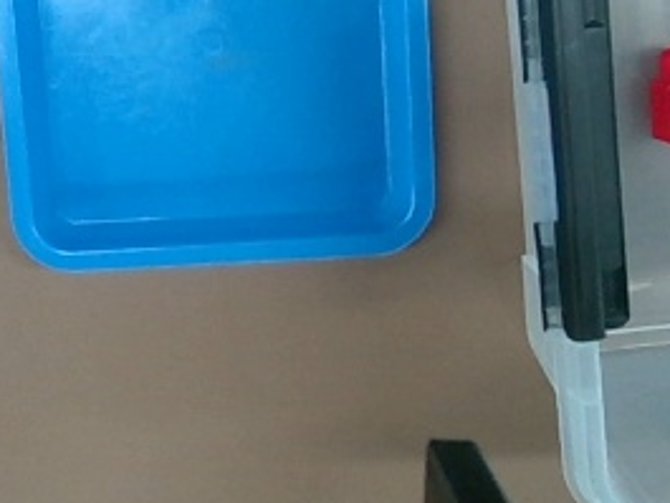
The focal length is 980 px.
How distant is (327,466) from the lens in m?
0.685

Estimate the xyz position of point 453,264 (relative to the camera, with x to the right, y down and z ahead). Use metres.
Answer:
(0.075, 0.006, 0.657)

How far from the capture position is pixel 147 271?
2.099 feet

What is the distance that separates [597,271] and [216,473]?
31.5cm

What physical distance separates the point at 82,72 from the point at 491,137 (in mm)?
264

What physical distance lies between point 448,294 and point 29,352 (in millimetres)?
280

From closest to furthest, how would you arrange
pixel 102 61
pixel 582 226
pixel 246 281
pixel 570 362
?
pixel 582 226 < pixel 570 362 < pixel 102 61 < pixel 246 281

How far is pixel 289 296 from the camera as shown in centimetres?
65.3

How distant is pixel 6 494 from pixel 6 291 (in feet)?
0.472

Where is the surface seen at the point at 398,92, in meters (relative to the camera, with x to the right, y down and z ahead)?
(0.038, -0.099, 0.612)

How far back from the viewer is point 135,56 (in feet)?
1.980

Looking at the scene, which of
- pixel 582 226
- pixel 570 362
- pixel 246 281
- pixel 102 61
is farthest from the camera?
pixel 246 281

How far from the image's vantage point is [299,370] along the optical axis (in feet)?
2.186

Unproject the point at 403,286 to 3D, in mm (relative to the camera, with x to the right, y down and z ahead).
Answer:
(42, 21, 658)

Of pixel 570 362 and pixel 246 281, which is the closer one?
pixel 570 362

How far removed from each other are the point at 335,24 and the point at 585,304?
23.5 centimetres

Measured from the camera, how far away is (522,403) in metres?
0.685

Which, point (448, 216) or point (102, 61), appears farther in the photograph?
point (448, 216)

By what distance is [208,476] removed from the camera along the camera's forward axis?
2.232 ft

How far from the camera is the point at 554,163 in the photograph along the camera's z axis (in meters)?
0.477

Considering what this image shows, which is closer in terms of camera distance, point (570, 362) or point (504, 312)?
point (570, 362)

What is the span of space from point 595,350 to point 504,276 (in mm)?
158

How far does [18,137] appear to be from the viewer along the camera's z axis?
58.8 cm
